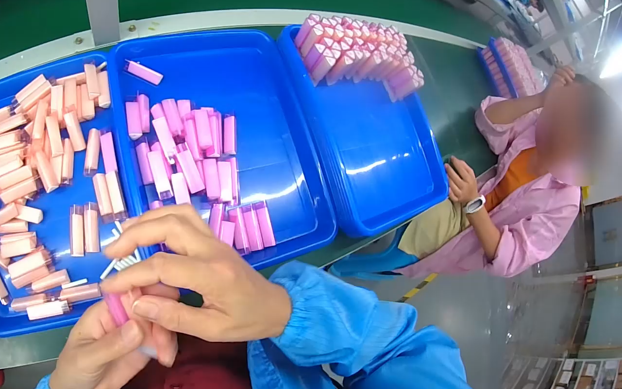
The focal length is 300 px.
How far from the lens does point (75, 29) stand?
0.250 meters

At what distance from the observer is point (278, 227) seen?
1.276 ft

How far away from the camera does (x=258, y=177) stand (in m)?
0.393

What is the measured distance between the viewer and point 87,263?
0.256 meters

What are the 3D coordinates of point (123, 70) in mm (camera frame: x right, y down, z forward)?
(-234, -166, 304)

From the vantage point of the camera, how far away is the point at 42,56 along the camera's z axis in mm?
246

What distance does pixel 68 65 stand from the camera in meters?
0.251

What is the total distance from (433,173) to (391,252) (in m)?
0.546

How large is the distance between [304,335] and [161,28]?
0.447 meters

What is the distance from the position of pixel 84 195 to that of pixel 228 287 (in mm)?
231

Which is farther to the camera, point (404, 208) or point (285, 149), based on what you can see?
point (404, 208)

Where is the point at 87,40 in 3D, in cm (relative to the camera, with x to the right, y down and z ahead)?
(-30.1, -22.9, 29.1)

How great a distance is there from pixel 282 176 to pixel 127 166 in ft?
0.676

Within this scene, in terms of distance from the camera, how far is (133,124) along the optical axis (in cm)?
29.4

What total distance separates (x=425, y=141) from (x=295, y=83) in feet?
0.901

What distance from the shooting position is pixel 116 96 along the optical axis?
283 millimetres

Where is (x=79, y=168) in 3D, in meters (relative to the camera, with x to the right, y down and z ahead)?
(-0.267, -0.033, 0.270)

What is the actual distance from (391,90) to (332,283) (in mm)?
377

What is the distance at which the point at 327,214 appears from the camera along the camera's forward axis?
0.411 metres

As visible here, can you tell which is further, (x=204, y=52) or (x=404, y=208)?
(x=404, y=208)
